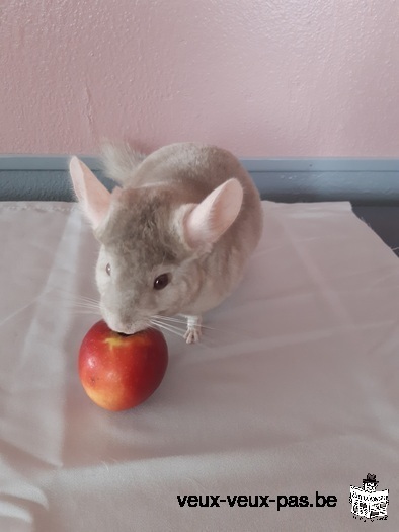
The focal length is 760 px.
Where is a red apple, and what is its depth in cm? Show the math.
Pixel: (122, 366)
Endpoints: (79, 376), (167, 355)
Span in pixels = sqrt((167 - 79)^2 + (376 - 355)^2) = 90 px
Real span: about 7.2 cm
Depth = focal length * real span / span in pixels = 760 * 7.2 / 90 = 60.8 cm
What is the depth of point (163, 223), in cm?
60.2
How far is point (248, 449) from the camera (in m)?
0.595
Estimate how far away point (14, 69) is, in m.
0.904
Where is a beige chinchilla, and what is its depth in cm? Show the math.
Pixel: (169, 232)
Endpoints: (135, 331), (197, 145)
Span in pixels = sqrt((197 - 135)^2 + (331 - 145)^2) = 196 px
Real span: about 16.2 cm
Depth = focal length * real span / span in pixels = 760 * 16.2 / 196 = 62.8 cm
